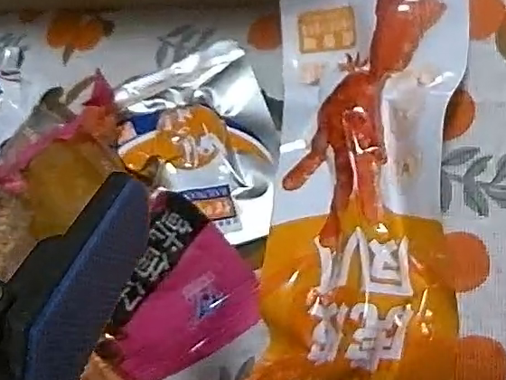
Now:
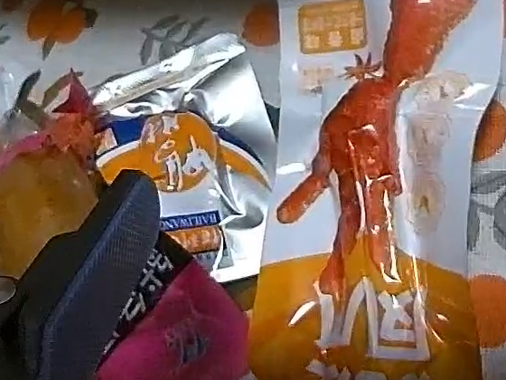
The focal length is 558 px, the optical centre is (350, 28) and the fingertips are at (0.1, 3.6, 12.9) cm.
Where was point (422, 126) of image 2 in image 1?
[402, 107]
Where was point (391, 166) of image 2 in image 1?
[378, 140]
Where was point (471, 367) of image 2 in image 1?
[448, 308]
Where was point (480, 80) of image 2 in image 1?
[449, 69]
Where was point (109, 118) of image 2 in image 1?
[128, 113]
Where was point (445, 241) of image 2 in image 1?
[423, 201]
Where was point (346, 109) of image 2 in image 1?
[340, 95]
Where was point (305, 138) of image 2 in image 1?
[306, 121]
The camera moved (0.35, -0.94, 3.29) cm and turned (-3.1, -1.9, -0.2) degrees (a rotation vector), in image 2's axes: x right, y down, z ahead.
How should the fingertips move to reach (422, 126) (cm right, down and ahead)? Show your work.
Match in image 1: (402, 107)
Lens distortion: small
With the camera's turn undone = (402, 107) rotated by (3.1, 1.9, 0.2) degrees = (420, 77)
Shift in y = 77 − 126 = -49 px
Pixels from centre = 77 − 28 = 49 px
Depth = (focal length × move down − pixels from centre × move ahead) ÷ shift = (558 × (-0.94) − 49 × 3.29) ÷ (-49) = (-524.52 − 161.21) ÷ (-49) = -685.73 ÷ (-49) = 14.0 cm
Right of the camera = (x − centre x) × depth ÷ focal length = (422 − 350) × 14.0 ÷ 558 = 1.8 cm
Down from the camera = (y − centre y) × depth ÷ focal length = (126 − 28) × 14.0 ÷ 558 = 2.5 cm
From the fingertips = (right, down, depth) − fingertips = (1.8, 2.5, 14.0) − (0.1, 3.6, 12.9) = (1.7, -1.1, 1.1) cm
Would the fingertips close on that exact spot? maybe
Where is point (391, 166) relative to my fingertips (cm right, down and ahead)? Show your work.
Match in image 1: (378, 140)
Lens distortion: small
With the camera's turn undone = (378, 140) rotated by (3.1, 1.9, 0.2) degrees = (396, 109)
Shift in y = 109 − 166 = -57 px
Pixels from centre = 109 − 28 = 81 px
Depth = (focal length × move down − pixels from centre × move ahead) ÷ shift = (558 × (-0.94) − 81 × 3.29) ÷ (-57) = (-524.52 − 266.49) ÷ (-57) = -791.01 ÷ (-57) = 13.9 cm
Right of the camera = (x − centre x) × depth ÷ focal length = (391 − 350) × 13.9 ÷ 558 = 1.0 cm
Down from the camera = (y − centre y) × depth ÷ focal length = (166 − 28) × 13.9 ÷ 558 = 3.4 cm
From the fingertips = (right, down, depth) − fingertips = (1.0, 3.4, 13.9) − (0.1, 3.6, 12.9) = (0.9, -0.2, 1.0) cm
Would the fingertips close on that exact spot? maybe
